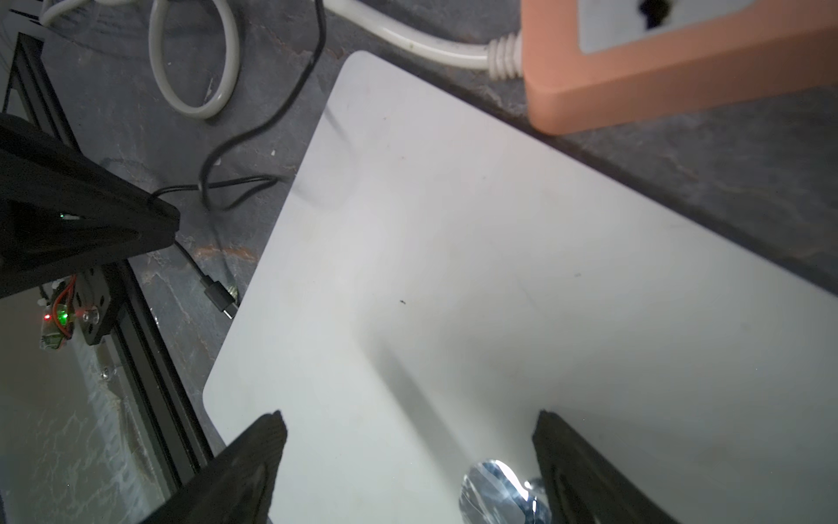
> Would the gripper have to move left or right to meet the orange power strip @ (636, 86)?
Right.
> What's the z-distance of the orange power strip @ (636, 86) from the camera in cm?
Roughly 7.9 cm.
